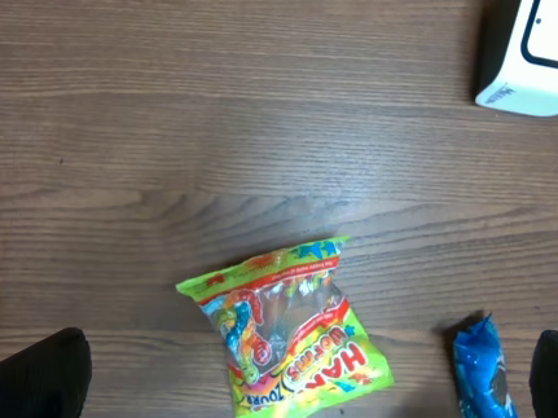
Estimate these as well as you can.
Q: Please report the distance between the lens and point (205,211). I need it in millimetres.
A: 385
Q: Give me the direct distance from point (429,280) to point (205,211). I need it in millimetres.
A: 220
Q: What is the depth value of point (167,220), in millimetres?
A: 383
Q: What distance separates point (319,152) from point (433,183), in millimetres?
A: 114
